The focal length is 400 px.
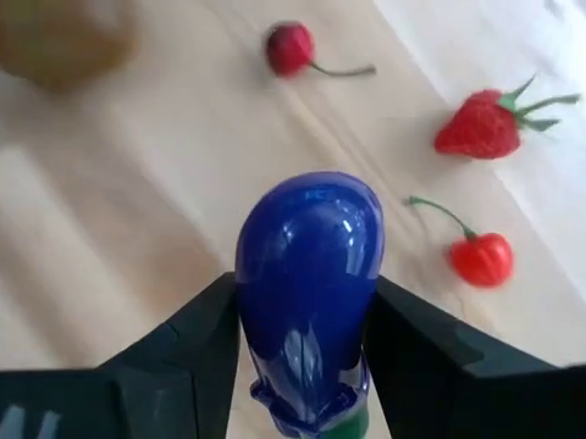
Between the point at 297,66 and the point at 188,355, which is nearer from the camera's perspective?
the point at 188,355

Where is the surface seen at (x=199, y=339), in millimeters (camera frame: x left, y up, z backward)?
(16, -21, -67)

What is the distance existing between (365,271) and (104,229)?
13.9cm

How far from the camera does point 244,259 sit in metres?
0.09

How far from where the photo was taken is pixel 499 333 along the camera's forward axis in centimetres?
20.1

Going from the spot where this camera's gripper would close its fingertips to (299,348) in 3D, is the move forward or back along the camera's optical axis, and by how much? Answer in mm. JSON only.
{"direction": "back", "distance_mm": 25}

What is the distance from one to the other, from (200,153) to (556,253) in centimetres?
18.3

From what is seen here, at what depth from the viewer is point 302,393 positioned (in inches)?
3.42

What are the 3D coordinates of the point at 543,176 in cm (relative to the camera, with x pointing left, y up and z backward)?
(-12.6, 2.2, -20.8)

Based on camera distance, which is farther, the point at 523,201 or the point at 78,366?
the point at 523,201

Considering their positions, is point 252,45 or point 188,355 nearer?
point 188,355

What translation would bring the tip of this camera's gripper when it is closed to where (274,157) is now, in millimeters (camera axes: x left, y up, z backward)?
(12, 49, -81)

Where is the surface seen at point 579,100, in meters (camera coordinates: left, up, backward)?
(-0.146, 0.061, -0.213)

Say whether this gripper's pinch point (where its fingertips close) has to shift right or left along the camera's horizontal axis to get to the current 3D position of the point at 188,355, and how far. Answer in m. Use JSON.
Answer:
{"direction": "left", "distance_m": 0.019}

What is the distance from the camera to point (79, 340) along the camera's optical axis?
0.577 ft

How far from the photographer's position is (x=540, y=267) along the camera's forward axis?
0.674 feet

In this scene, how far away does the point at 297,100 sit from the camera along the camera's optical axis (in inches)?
7.61

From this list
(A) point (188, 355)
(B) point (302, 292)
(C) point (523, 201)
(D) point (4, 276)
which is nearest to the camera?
(A) point (188, 355)

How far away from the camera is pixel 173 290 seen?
0.18m

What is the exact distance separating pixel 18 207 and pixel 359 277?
6.64 inches

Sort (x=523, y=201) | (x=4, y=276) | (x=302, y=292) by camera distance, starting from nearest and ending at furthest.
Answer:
(x=302, y=292), (x=4, y=276), (x=523, y=201)

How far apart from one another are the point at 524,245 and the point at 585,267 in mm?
34

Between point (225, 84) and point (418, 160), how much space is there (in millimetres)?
101

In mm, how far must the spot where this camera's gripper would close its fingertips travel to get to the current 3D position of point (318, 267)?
30

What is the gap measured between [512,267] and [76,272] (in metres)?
0.20

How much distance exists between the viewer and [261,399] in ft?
0.31

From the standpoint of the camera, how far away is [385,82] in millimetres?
200
